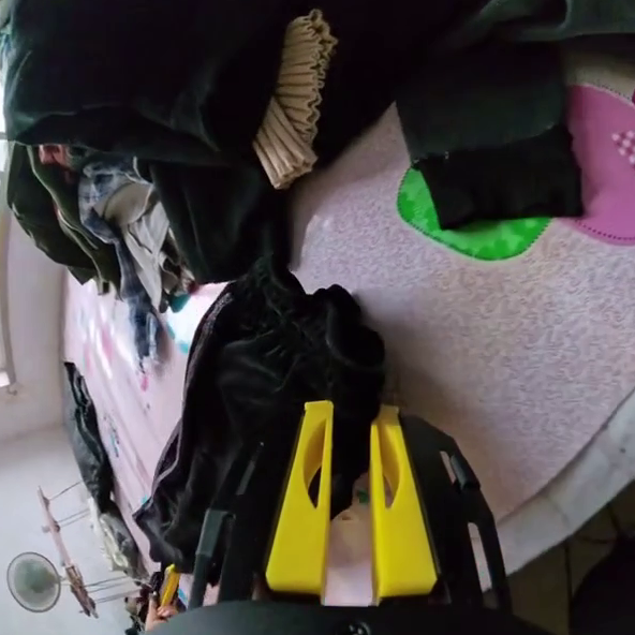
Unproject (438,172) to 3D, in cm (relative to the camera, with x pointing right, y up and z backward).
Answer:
(10.0, 13.2, -24.3)

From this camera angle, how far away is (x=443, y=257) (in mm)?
252

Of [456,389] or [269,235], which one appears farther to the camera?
[269,235]

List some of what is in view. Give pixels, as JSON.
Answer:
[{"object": "standing fan", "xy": [34, 581]}, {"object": "black pants", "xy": [279, 380]}, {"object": "beige ribbed cuff", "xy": [293, 91]}]

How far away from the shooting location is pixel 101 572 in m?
0.974

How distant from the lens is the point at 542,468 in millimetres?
177

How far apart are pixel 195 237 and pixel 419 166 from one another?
0.915 ft

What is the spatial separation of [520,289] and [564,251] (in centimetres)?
4.8

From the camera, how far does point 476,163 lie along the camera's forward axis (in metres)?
0.224

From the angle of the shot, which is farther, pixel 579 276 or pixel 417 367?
pixel 417 367

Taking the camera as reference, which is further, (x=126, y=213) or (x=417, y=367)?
(x=126, y=213)

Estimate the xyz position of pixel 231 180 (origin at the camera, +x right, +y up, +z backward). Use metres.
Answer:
(-0.103, 0.168, -0.349)

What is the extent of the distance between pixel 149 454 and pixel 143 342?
327mm

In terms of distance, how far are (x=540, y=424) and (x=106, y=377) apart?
1204 millimetres

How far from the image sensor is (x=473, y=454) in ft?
0.707

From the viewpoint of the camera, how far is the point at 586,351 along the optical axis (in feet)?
0.562

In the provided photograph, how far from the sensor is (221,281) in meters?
0.396

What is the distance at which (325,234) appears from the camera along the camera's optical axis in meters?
0.336
